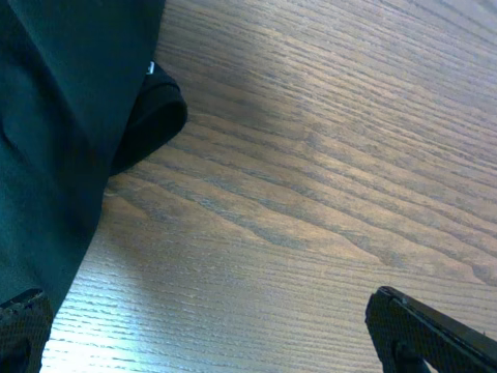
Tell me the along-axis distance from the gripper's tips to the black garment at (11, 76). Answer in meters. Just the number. 0.094
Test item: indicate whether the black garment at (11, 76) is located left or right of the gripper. left
